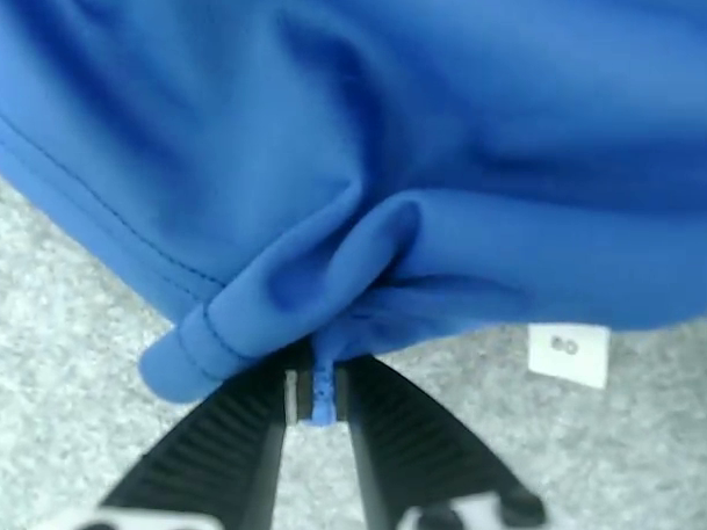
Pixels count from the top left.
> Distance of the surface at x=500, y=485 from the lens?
82mm
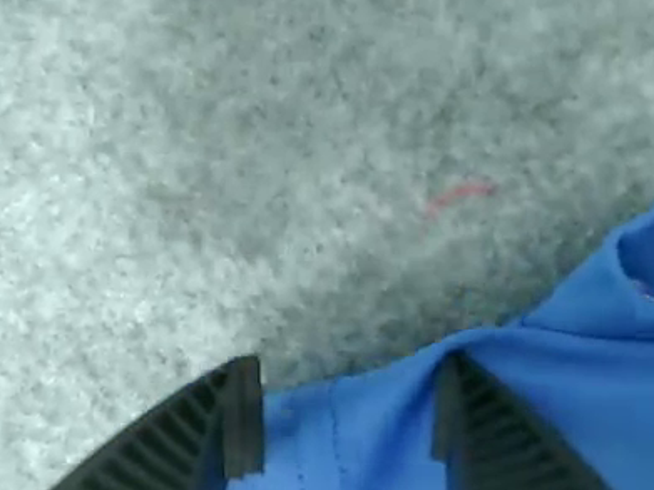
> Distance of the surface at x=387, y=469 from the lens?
133mm
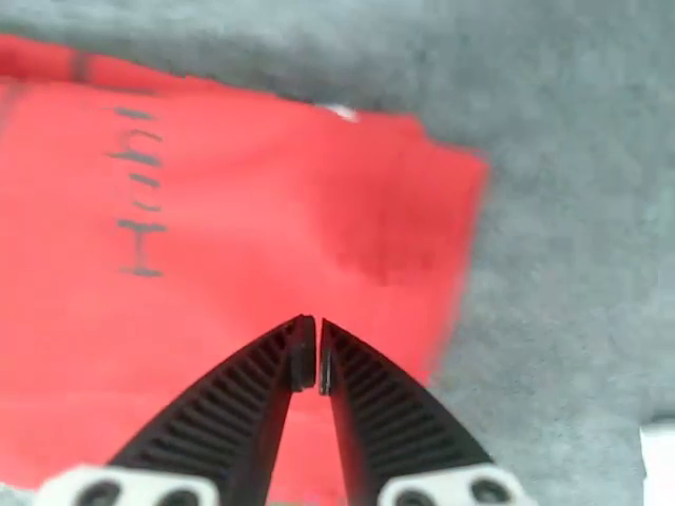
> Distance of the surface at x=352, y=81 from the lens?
137mm
